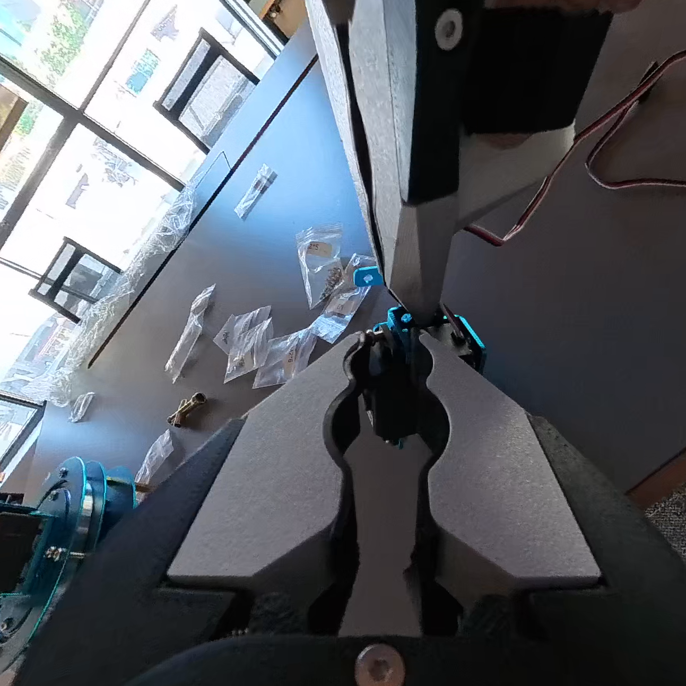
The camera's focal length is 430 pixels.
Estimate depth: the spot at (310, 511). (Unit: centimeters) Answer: Its depth is about 7.3 cm.
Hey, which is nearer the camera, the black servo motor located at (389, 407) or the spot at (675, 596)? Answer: That would be the spot at (675, 596).
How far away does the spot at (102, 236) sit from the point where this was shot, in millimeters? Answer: 3625 mm.
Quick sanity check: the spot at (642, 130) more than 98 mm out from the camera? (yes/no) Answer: yes
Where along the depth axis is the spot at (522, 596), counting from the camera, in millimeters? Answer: Roughly 57 mm from the viewpoint.
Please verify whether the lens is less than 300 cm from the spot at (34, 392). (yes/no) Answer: no
